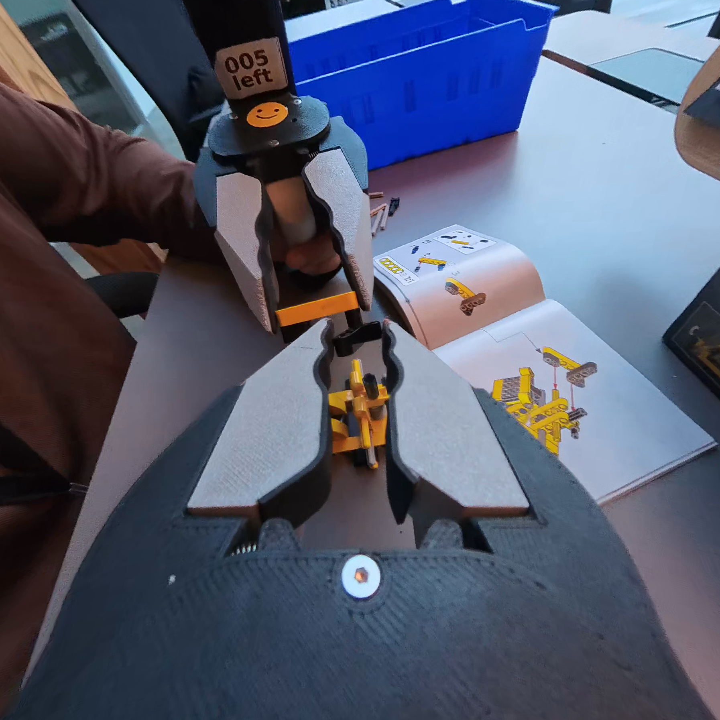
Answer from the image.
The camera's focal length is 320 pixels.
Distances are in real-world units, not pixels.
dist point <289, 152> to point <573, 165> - 30.4 cm
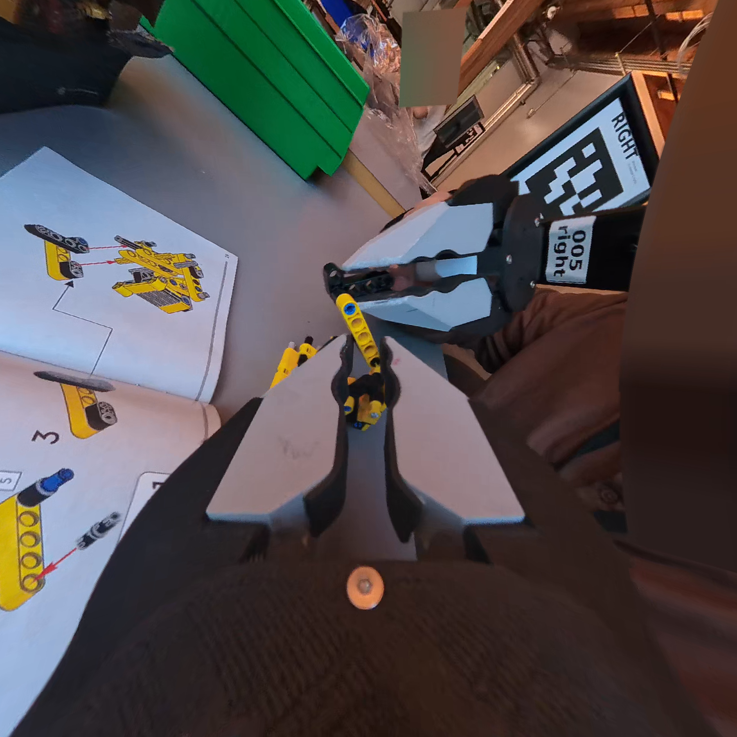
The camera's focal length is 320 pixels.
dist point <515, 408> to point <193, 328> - 31.8 cm
